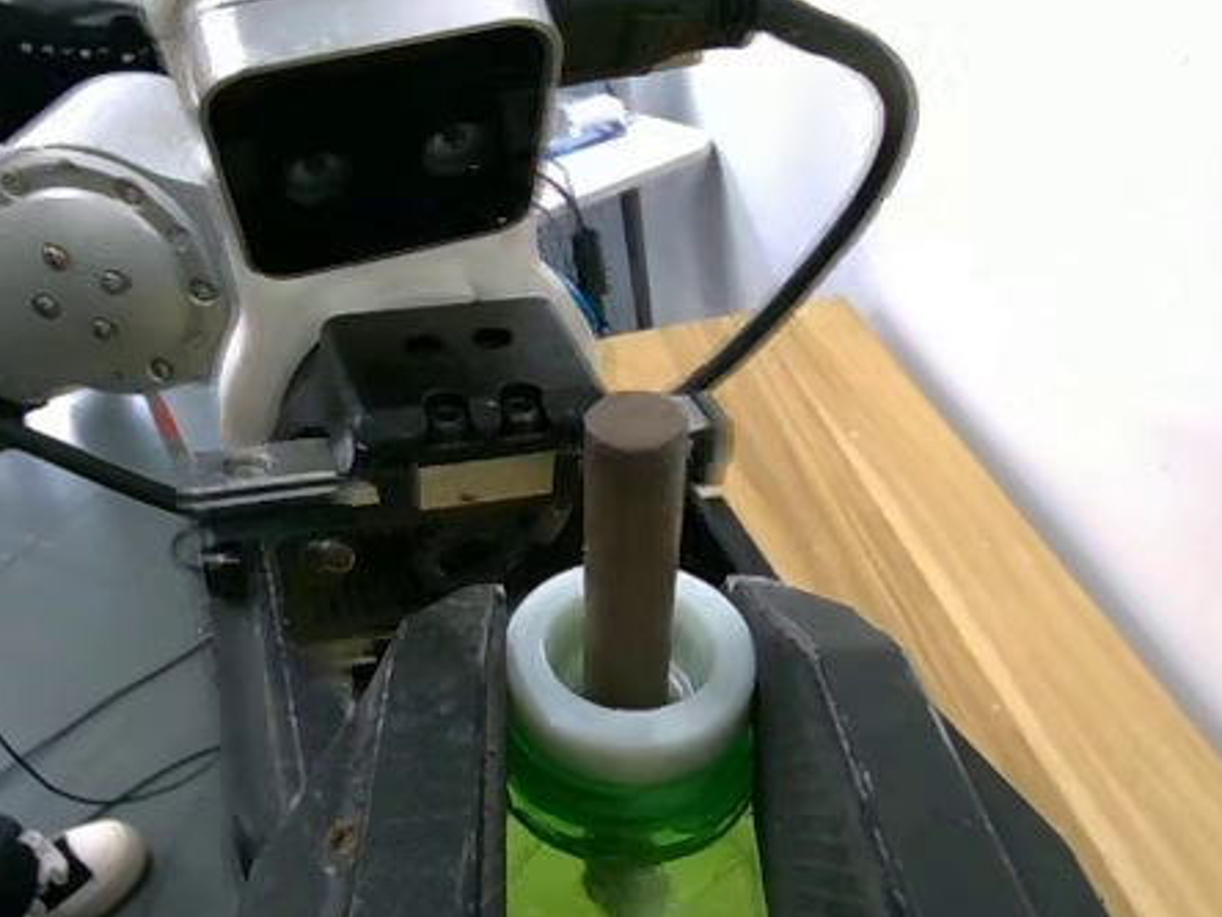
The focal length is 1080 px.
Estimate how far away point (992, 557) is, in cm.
45.5
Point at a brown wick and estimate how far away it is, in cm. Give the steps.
Position in the image: (637, 538)
Edges: (637, 392), (637, 706)
Size in the image = 706 − 392 = 314 px
True size ≈ 2.5 cm
Depth = focal length × true size / size in the image = 1080 × 2.5 / 314 = 8.6 cm
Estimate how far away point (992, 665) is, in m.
0.406
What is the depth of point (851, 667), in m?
0.078
